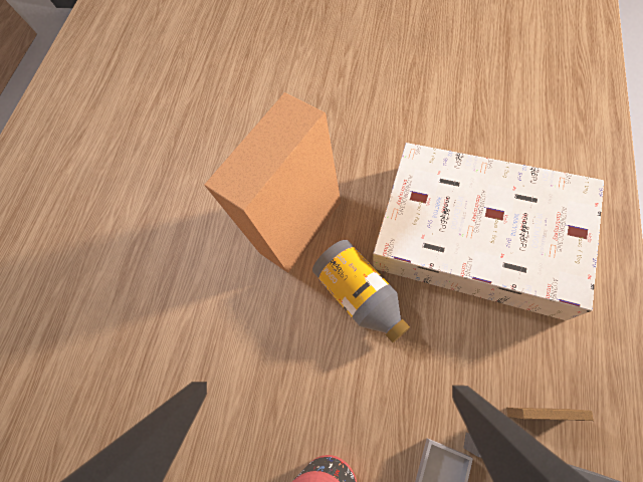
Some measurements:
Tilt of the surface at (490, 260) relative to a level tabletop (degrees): 0
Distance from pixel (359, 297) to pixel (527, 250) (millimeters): 215
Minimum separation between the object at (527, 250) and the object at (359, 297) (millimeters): 6
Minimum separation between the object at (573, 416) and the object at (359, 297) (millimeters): 144
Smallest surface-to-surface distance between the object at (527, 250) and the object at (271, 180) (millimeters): 76
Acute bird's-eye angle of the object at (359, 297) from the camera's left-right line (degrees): 51
